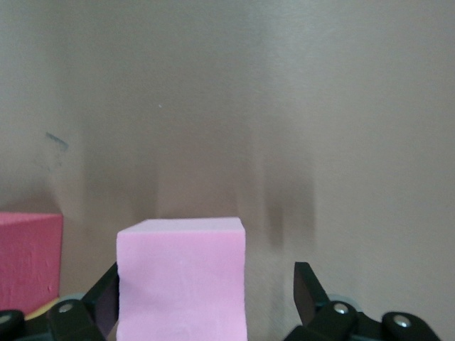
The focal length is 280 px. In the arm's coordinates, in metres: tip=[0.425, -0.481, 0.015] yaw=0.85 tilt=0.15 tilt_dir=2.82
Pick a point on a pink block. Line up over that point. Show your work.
Pink block: at (181, 278)
Going straight down, the gripper lands at: (212, 277)
Error right in the image ≈ -0.010 m
Error up in the image ≈ 0.011 m
Image right, in the arm's axes = (cos(yaw), sin(yaw)) = (cos(0.85), sin(0.85)) = (0.660, 0.751)
Image up, in the arm's axes = (-sin(yaw), cos(yaw)) = (-0.751, 0.660)
Move = error right × image right + error up × image up = -0.010 × (0.660, 0.751) + 0.011 × (-0.751, 0.660) = (-0.015, 0.000) m
New position = tip + move = (0.425, -0.481) + (-0.015, 0.000) = (0.410, -0.481) m
Distance to move = √((-0.015)² + 0.000²) = 0.015 m
Already lined up (within 0.02 m)? 0.015 < 0.02, so yes
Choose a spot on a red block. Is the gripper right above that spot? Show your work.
Red block: at (28, 263)
Going straight down, the gripper lands at: (212, 277)
Error right in the image ≈ -0.113 m
Error up in the image ≈ 0.009 m
Image right, in the arm's axes = (cos(yaw), sin(yaw)) = (cos(0.85), sin(0.85)) = (0.660, 0.751)
Image up, in the arm's axes = (-sin(yaw), cos(yaw)) = (-0.751, 0.660)
Move = error right × image right + error up × image up = -0.113 × (0.660, 0.751) + 0.009 × (-0.751, 0.660) = (-0.081, -0.079) m
New position = tip + move = (0.425, -0.481) + (-0.081, -0.079) = (0.344, -0.560) m
Distance to move = √((-0.081)² + (-0.079)²) = 0.113 m
Lined up (within 0.02 m)? 0.113 ≥ 0.02, so no
